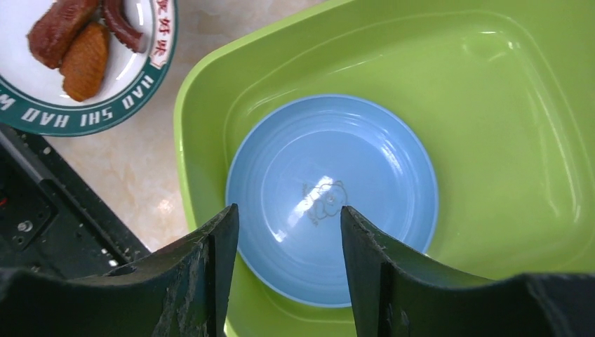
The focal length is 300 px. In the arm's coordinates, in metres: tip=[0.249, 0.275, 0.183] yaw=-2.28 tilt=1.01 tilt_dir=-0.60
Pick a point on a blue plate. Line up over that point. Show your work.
Blue plate: pixel (331, 154)
Where the gripper would land: (319, 212)
Error right in the picture ≈ 0.012 m
Error up in the picture ≈ 0.059 m
Picture right, in the arm's axes = (cos(yaw), sin(yaw)) = (cos(-2.28), sin(-2.28)) = (-0.651, -0.759)
Picture up, in the arm's axes = (-sin(yaw), cos(yaw)) = (0.759, -0.651)
Move = error right × picture right + error up × picture up = 0.012 × (-0.651, -0.759) + 0.059 × (0.759, -0.651) = (0.037, -0.048) m
Target = tip + move = (0.249, 0.275) + (0.037, -0.048) = (0.286, 0.227) m
Length of the move = √(0.037² + (-0.048)²) = 0.061 m
Lined up before moving (within 0.02 m)? 0.061 ≥ 0.02, so no
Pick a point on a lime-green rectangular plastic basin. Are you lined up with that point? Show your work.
Lime-green rectangular plastic basin: pixel (476, 66)
Where the gripper would land: (319, 212)
Error right in the picture ≈ 0.157 m
Error up in the picture ≈ 0.145 m
Picture right, in the arm's axes = (cos(yaw), sin(yaw)) = (cos(-2.28), sin(-2.28)) = (-0.651, -0.759)
Picture up, in the arm's axes = (-sin(yaw), cos(yaw)) = (0.759, -0.651)
Move = error right × picture right + error up × picture up = 0.157 × (-0.651, -0.759) + 0.145 × (0.759, -0.651) = (0.008, -0.214) m
Target = tip + move = (0.249, 0.275) + (0.008, -0.214) = (0.257, 0.061) m
Length of the move = √(0.008² + (-0.214)²) = 0.214 m
Lined up (within 0.02 m)? 0.214 ≥ 0.02, so no
